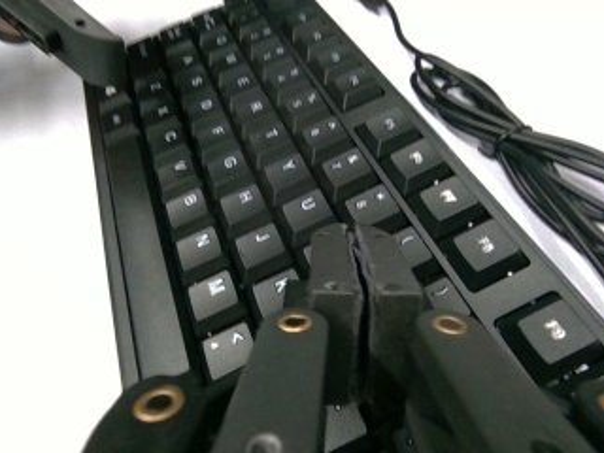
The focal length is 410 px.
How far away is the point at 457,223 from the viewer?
0.411 feet

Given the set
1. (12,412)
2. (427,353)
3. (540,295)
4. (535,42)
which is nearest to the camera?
(427,353)

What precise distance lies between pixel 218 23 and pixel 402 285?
0.194 meters

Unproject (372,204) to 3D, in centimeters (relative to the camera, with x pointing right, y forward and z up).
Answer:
(2.3, 13.3, 0.7)

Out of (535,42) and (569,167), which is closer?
(569,167)

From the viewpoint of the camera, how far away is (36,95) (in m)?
0.242

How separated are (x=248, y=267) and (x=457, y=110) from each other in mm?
106

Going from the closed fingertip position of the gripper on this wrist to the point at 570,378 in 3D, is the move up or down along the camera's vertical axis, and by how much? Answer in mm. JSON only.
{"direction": "down", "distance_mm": 31}

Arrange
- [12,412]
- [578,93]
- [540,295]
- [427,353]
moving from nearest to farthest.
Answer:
[427,353]
[540,295]
[12,412]
[578,93]

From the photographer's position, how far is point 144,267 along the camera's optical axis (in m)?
0.142

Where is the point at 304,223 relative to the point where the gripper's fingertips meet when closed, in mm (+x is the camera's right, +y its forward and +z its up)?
(-9, 22, 7)

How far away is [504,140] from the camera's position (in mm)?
150

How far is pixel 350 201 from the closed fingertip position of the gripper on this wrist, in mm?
28

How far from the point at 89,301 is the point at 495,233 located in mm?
146

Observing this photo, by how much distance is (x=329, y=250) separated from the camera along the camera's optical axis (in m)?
0.083

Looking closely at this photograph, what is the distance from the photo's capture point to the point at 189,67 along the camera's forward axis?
19.8 centimetres

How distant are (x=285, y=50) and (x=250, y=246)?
0.339 ft

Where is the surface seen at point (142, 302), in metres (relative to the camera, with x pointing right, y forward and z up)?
(-0.052, 0.134, -0.025)

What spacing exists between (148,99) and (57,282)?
0.296ft

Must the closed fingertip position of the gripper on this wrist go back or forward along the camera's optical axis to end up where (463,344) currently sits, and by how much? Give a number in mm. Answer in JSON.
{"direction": "back", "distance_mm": 52}

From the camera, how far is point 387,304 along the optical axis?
6.9 cm

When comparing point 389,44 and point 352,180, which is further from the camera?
point 389,44

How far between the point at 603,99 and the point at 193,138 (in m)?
0.171

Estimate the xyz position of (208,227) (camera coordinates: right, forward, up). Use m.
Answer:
(-0.032, 0.143, 0.000)

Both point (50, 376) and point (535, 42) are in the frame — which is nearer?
point (50, 376)

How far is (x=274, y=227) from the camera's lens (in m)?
0.137

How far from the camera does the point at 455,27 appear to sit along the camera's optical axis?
0.686 ft
